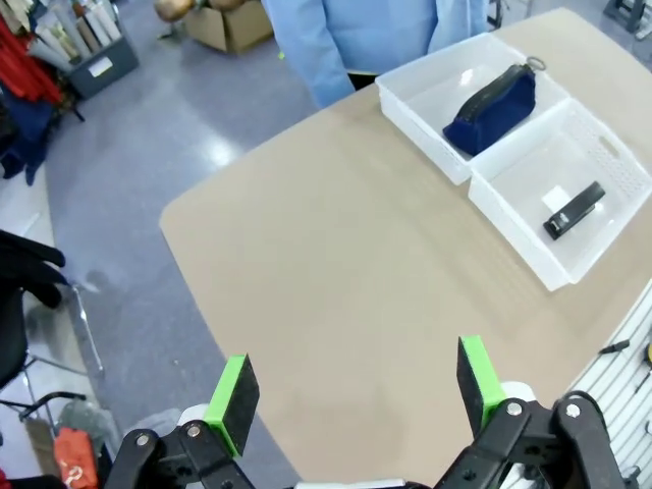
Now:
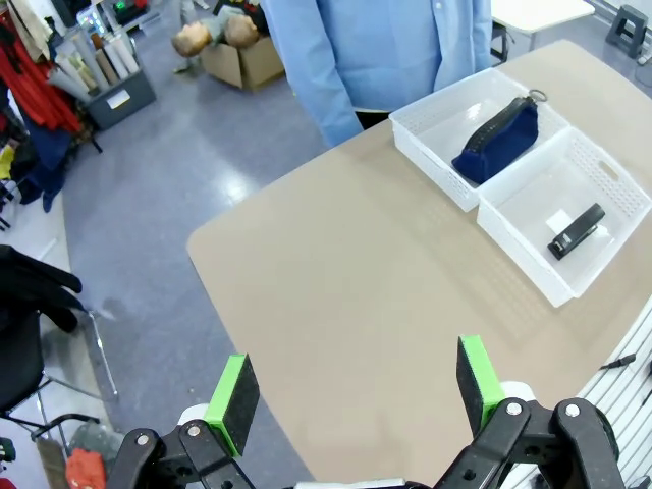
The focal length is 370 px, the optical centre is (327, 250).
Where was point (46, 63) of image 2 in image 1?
[26, 35]
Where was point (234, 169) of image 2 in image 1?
[217, 134]
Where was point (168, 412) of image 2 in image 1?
[153, 384]
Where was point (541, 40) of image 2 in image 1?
[538, 7]
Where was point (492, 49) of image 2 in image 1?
[487, 15]
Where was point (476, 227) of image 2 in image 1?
[467, 203]
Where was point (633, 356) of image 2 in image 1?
[627, 341]
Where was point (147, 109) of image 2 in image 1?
[129, 76]
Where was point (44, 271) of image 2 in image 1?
[26, 247]
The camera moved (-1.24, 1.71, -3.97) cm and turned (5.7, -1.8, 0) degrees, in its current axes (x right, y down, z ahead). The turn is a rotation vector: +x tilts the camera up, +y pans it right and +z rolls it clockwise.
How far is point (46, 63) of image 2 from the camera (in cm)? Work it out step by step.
In image 1: (26, 35)
Lens distortion: too large to triangulate
Depth by eye ≈ 167.0 cm
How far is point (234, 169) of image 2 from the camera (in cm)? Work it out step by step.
In image 1: (217, 134)
Lens distortion: too large to triangulate
Depth by eye ≈ 196.3 cm
